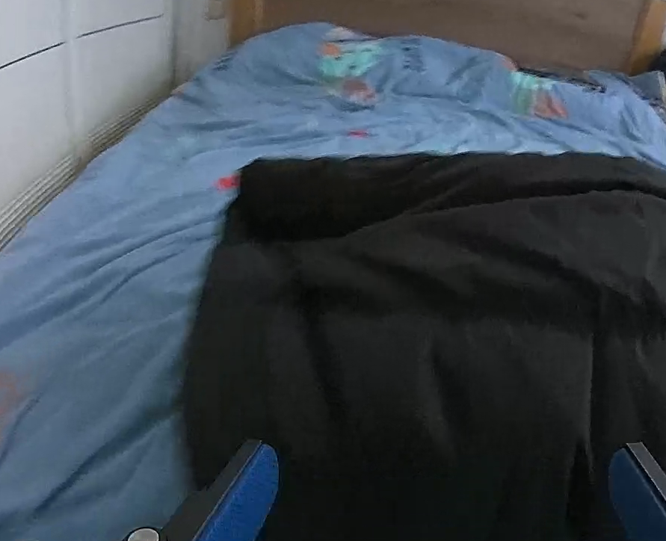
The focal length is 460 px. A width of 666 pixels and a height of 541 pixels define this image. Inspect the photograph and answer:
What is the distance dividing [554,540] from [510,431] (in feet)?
0.217

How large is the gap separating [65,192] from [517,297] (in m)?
0.682

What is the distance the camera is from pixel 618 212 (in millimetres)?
250

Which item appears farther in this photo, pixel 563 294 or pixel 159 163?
pixel 159 163

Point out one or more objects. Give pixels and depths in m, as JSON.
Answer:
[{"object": "blue dinosaur-print duvet", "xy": [59, 332], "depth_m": 0.398}, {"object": "black padded coat", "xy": [494, 348], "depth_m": 0.212}]

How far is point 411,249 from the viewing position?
0.253 meters

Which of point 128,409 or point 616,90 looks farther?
point 616,90

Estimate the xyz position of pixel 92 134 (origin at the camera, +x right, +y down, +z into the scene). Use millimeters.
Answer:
(-738, -413, 1199)

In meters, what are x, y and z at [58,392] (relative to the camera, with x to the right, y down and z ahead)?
(-0.247, 0.095, 0.341)

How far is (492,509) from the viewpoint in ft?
0.609

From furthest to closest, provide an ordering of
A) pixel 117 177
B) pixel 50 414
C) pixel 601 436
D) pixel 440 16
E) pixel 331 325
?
pixel 440 16
pixel 117 177
pixel 50 414
pixel 331 325
pixel 601 436

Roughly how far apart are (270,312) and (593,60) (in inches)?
66.59

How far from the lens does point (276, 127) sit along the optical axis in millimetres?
862

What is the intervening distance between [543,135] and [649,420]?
94.3cm

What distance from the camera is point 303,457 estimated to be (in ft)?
0.675

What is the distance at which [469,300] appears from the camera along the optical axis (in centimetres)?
22.9

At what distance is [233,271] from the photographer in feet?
0.962

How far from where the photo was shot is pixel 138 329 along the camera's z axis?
0.400 meters
